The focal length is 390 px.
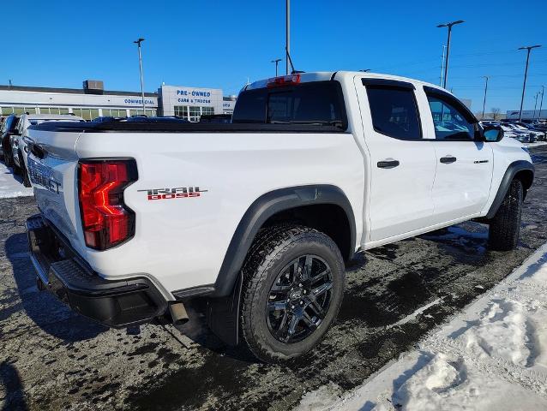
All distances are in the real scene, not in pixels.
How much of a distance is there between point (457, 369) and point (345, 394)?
76 cm

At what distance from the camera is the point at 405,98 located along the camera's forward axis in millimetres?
3475

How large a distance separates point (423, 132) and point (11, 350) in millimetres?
3726

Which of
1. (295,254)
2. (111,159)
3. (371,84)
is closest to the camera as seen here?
(111,159)

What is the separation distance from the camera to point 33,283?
393 cm

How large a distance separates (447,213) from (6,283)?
4.50 m

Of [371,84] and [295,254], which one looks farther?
[371,84]

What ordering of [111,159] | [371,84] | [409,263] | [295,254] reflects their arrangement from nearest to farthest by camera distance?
[111,159]
[295,254]
[371,84]
[409,263]

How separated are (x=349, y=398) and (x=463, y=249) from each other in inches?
140

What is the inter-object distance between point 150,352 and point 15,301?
1.68 metres

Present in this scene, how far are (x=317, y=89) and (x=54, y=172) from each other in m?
2.10

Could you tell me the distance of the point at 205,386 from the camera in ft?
7.88

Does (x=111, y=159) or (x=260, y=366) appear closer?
(x=111, y=159)

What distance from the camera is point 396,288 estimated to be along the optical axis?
3.85 m

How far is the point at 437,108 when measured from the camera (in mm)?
3805

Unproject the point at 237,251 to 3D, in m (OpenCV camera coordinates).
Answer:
(-0.20, 0.26, 2.17)

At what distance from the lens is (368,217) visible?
2.97 m

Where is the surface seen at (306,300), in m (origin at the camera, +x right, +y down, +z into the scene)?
(0.22, 0.64, 2.60)

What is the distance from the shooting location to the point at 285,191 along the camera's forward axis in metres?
2.36

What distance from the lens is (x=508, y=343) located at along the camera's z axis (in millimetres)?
2705

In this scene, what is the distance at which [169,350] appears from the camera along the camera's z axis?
2.80m

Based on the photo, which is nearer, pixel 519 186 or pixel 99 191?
pixel 99 191

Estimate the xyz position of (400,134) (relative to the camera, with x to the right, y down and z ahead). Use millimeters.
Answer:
(1077, -598, 3275)
